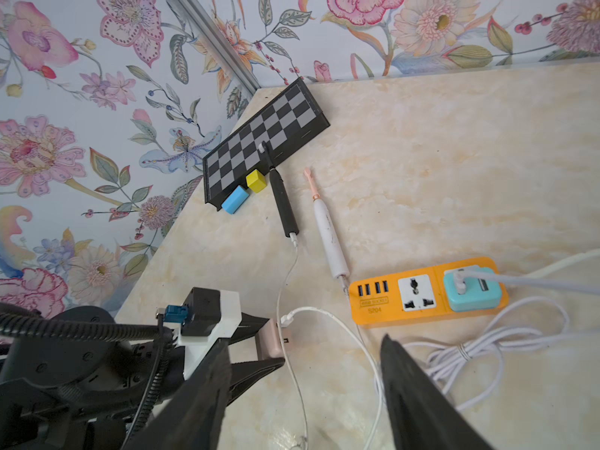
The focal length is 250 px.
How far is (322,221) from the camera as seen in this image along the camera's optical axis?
395mm

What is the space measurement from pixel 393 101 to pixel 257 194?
1.031 ft

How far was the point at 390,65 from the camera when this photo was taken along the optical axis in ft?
1.590

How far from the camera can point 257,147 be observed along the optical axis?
0.541 m

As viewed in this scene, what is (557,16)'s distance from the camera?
308 mm

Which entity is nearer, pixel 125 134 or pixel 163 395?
pixel 163 395

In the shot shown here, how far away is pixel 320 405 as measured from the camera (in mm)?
314

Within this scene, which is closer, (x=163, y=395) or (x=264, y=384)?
(x=163, y=395)

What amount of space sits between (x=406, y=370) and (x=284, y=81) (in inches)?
29.45

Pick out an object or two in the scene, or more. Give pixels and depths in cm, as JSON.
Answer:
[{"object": "strip", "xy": [422, 291], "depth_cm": 27.5}, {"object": "teal adapter", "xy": [469, 288], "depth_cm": 22.6}, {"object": "black electric toothbrush", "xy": [284, 207], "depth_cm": 45.2}]

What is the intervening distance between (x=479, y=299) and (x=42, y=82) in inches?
30.67

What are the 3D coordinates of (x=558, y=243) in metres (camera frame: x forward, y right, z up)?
(0.254, 0.268, -0.018)

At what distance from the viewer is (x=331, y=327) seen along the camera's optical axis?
34.5 cm

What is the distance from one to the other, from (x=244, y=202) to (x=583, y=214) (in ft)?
1.669

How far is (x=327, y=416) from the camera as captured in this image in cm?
30.4

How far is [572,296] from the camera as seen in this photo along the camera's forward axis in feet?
0.769

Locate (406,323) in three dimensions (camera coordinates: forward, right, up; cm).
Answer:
(29.0, 12.3, -10.5)

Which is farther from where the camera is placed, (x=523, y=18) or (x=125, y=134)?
(x=125, y=134)
